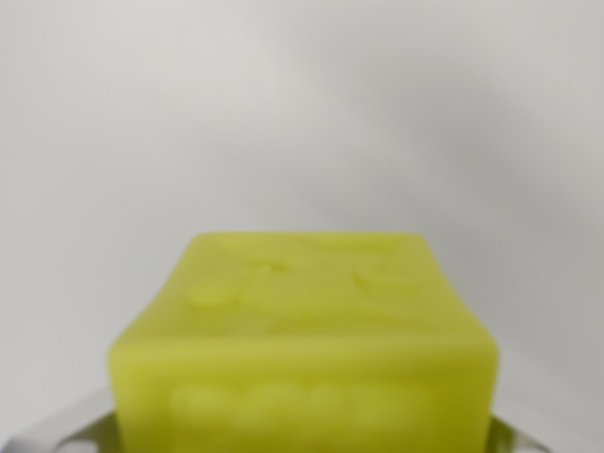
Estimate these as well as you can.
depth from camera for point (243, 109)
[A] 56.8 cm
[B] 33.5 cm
[B]
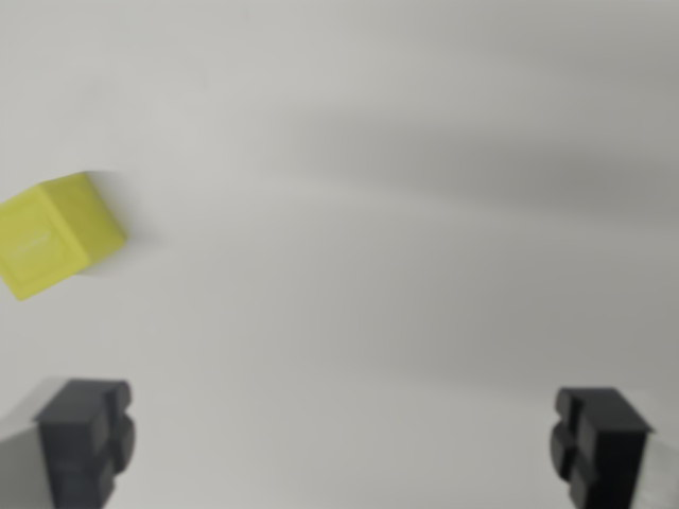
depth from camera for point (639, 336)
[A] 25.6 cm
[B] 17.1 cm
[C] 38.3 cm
[C]
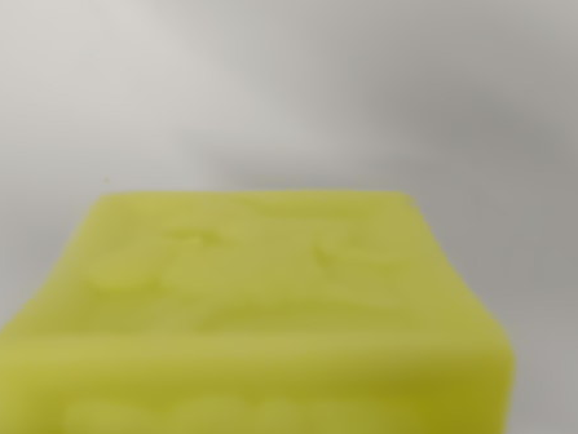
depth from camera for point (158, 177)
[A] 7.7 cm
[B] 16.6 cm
[B]
